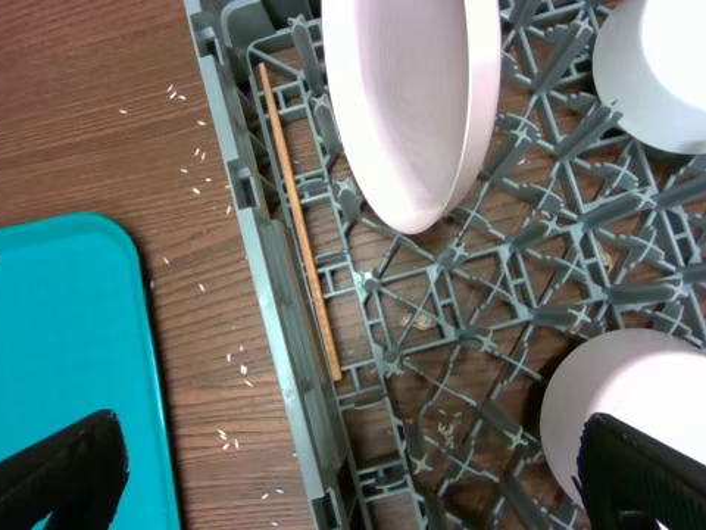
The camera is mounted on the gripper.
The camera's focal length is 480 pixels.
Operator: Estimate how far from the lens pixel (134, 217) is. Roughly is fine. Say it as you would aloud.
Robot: fifteen inches
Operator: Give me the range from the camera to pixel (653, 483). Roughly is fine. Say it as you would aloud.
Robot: three inches
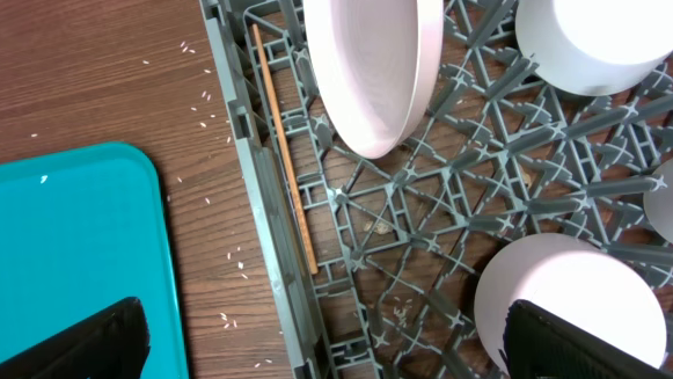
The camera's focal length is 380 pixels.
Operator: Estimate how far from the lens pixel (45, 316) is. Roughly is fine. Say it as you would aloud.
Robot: fourteen inches
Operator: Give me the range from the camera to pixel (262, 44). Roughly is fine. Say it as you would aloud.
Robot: fourteen inches
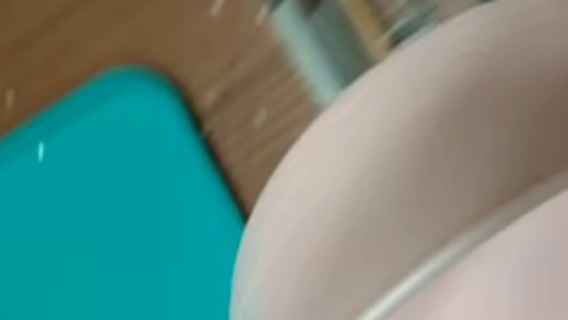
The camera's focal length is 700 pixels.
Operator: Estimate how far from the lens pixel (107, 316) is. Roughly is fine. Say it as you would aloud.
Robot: nineteen inches
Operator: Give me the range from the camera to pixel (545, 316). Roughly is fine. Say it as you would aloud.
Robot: six inches
